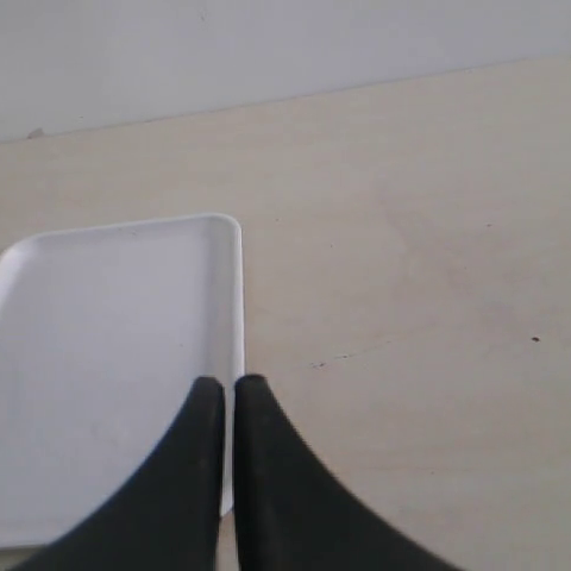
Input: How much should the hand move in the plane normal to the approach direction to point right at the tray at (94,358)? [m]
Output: You'd move 0.088 m left and 0.122 m down.
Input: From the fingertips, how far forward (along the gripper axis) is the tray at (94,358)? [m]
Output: It's 0.240 m.
